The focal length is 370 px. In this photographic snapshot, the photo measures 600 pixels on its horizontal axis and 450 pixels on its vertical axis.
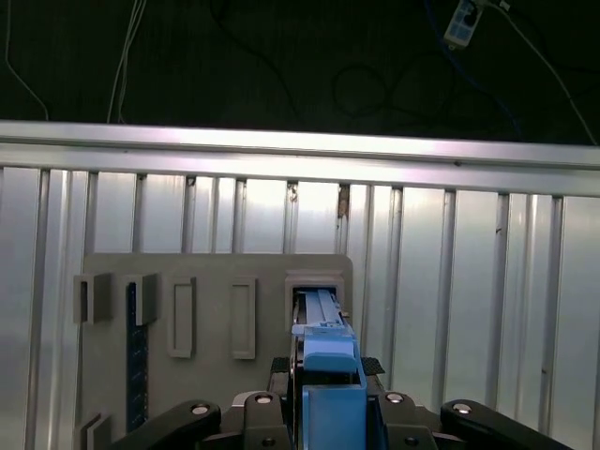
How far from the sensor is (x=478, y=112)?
108.3 cm

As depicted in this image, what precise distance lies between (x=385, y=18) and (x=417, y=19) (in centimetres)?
9.4

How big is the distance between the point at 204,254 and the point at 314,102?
3.037 feet

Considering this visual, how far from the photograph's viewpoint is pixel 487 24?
1084 millimetres

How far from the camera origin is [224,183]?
28.9cm

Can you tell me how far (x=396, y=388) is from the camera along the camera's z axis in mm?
280

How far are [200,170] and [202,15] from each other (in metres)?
1.064

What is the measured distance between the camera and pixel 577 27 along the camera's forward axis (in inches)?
42.26

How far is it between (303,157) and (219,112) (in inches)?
36.07

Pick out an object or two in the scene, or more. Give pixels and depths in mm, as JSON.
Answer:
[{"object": "disk", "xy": [327, 370], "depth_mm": 126}]

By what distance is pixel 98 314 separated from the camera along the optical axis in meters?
0.269

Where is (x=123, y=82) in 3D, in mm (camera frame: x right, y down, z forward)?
(-543, -457, 1141)

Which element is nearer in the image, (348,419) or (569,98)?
(348,419)

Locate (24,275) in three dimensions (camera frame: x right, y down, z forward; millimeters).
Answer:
(-219, 36, 294)

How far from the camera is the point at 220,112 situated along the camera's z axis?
44.04 inches

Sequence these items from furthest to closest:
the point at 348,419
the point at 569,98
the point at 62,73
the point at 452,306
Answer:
the point at 62,73 → the point at 569,98 → the point at 452,306 → the point at 348,419

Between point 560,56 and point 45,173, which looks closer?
point 45,173

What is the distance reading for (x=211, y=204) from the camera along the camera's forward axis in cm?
29.0
